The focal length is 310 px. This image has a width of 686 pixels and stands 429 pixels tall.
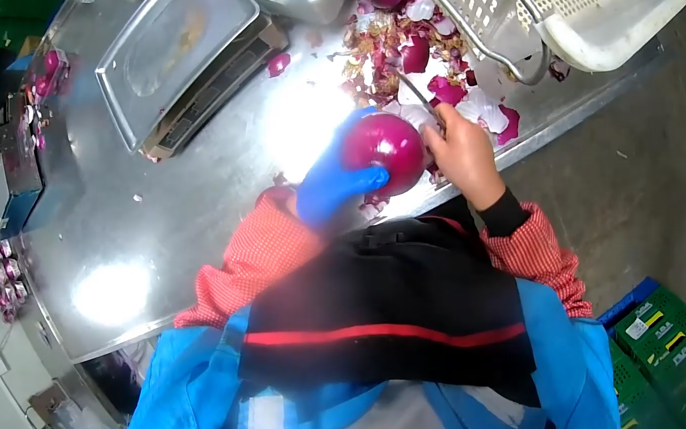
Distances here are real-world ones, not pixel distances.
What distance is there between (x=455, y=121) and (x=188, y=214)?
0.53 m

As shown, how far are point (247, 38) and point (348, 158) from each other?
27.6 cm

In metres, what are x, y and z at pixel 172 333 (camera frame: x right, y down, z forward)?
(-0.169, 0.121, 0.262)

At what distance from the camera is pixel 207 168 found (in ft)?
1.80

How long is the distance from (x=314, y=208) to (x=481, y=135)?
0.694 feet

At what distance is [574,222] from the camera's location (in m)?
1.10

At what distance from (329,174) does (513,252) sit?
218 millimetres

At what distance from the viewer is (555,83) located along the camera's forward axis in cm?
40.0

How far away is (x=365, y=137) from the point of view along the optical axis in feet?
0.99

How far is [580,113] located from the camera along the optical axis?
372 mm

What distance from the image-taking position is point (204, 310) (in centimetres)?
31.8

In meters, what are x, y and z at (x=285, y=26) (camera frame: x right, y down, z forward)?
(-0.096, -0.325, 0.459)

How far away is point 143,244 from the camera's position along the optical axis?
2.086 feet

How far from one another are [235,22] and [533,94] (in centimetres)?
48.8

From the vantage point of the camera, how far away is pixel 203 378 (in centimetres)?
18.4

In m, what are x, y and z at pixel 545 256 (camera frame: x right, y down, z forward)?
(0.219, 0.047, 0.281)

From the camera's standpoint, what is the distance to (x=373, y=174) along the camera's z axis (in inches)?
11.44
